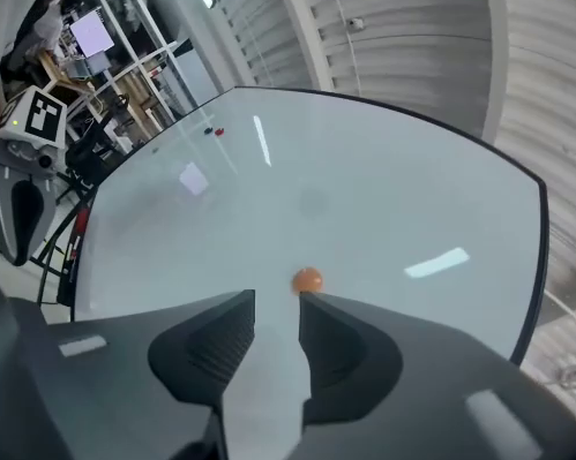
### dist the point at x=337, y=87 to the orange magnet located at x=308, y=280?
Best guess: 207.9 cm.

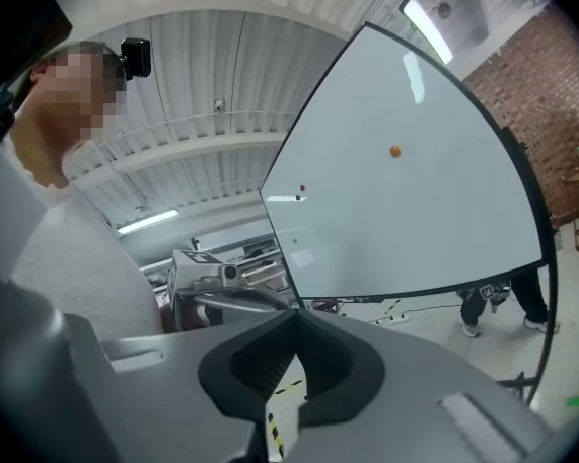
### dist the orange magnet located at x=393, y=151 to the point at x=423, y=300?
Best guess: 196.4 cm.

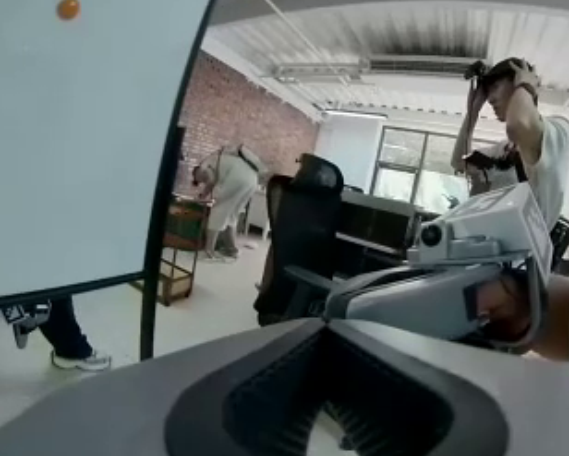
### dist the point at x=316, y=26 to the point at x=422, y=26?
Best guess: 130.2 cm.

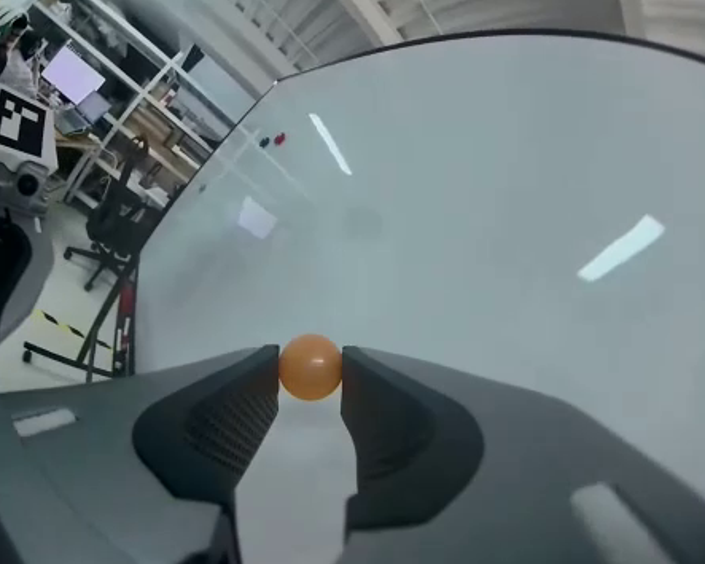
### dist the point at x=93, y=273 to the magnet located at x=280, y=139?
Best guess: 210.2 cm.

